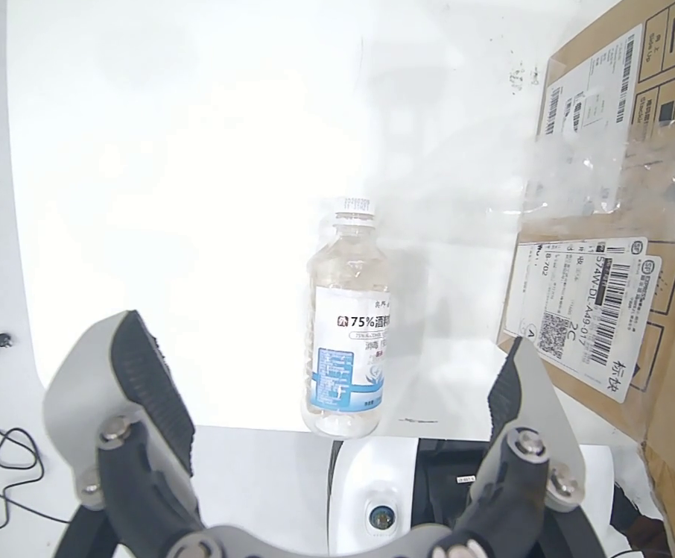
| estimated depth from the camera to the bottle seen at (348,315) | 24 cm |
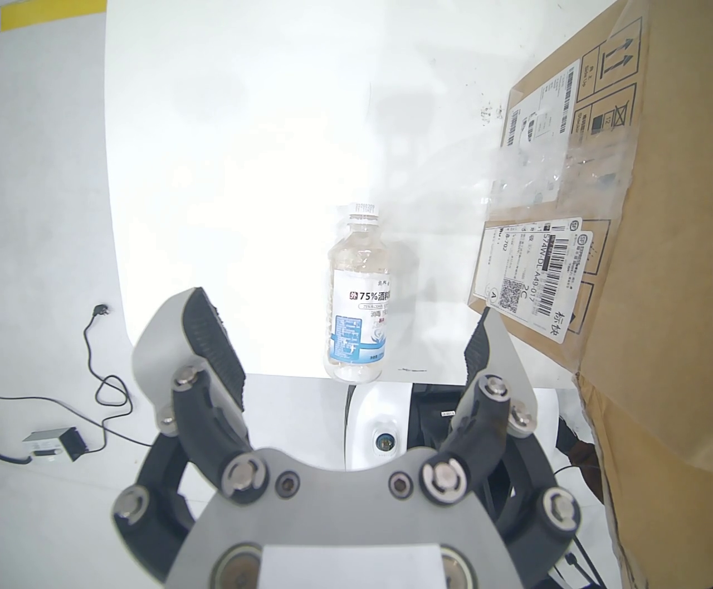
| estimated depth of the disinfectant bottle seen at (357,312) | 25 cm |
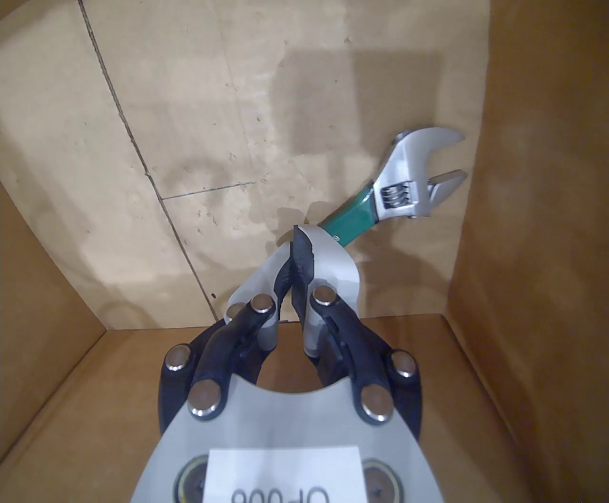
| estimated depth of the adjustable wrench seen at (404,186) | 11 cm |
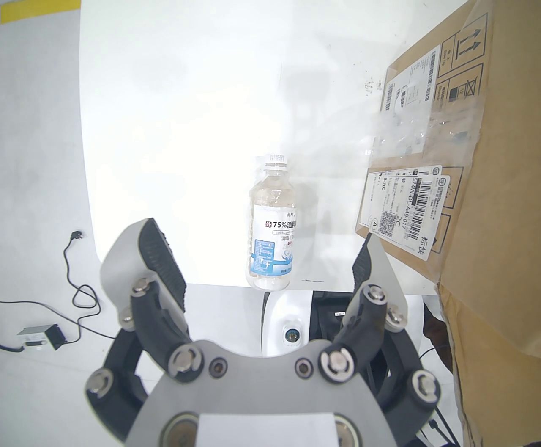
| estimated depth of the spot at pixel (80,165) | 86 cm |
